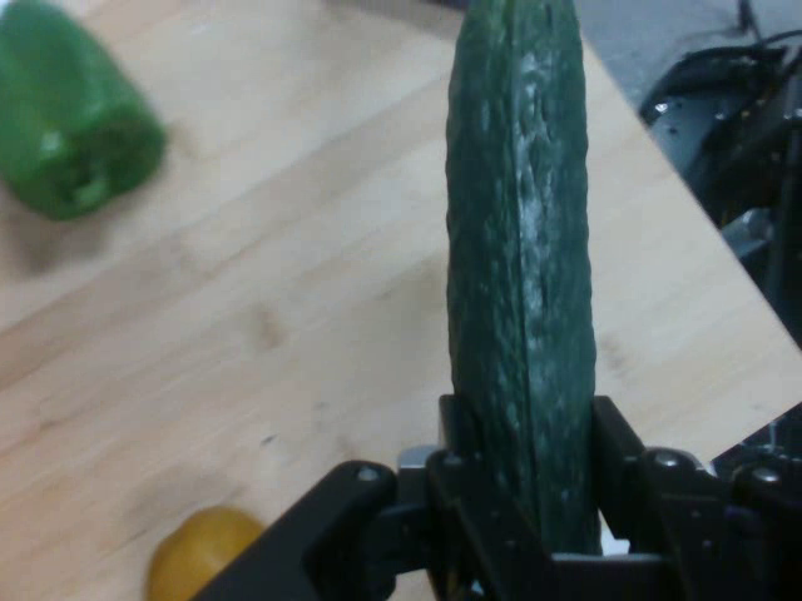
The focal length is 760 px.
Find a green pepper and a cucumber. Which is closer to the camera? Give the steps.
Green pepper: at (82, 137), depth ≈ 29.8 cm
Cucumber: at (521, 347), depth ≈ 15.6 cm
Compare the depths: 15.6 < 29.8
Closer to the camera: cucumber
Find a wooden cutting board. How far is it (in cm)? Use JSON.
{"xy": [216, 338], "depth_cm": 34.4}
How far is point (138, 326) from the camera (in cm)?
34.5
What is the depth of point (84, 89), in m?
0.298
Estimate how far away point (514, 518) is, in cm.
11.1
